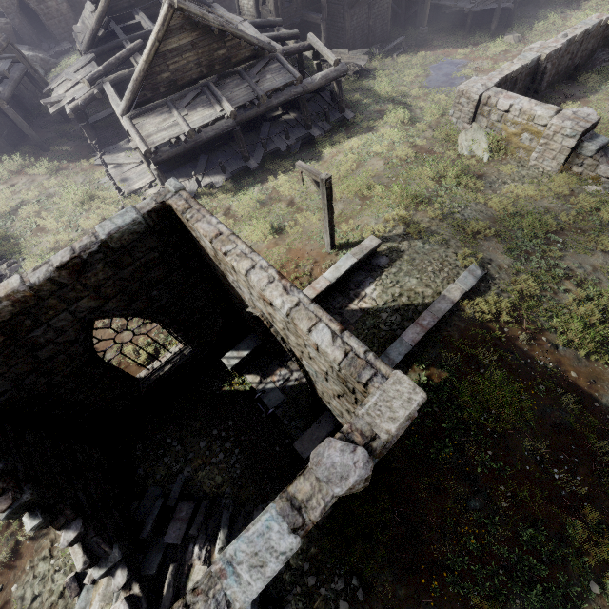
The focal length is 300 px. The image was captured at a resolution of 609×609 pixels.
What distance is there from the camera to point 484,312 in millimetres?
8891

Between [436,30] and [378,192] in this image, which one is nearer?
[378,192]

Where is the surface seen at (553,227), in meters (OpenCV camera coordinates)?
(9.19, -2.83, 11.24)

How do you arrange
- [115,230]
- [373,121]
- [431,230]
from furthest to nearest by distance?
[373,121], [431,230], [115,230]

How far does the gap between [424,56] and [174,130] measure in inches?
816

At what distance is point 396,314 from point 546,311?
13.8 feet

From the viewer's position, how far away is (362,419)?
134 inches

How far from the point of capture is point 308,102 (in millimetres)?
20953

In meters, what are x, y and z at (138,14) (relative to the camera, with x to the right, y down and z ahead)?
(-11.67, -20.37, 21.41)

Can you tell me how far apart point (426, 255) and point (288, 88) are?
1202cm

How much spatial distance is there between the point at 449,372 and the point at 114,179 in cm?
1988

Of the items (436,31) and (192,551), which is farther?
(436,31)

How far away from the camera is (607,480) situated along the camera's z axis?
6305mm

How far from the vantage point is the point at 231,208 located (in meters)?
15.2

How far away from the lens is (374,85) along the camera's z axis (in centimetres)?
2127

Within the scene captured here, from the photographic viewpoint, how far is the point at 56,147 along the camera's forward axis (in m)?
19.8

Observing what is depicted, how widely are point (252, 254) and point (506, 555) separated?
7.13 metres

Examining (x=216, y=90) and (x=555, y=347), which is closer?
(x=555, y=347)

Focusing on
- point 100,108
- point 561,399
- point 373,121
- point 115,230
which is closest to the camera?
point 115,230

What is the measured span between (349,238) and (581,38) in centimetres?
1848

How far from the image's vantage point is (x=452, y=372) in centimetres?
805

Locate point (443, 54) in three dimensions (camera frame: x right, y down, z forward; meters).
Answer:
(10.79, -19.34, 23.58)

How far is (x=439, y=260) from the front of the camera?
10.4m
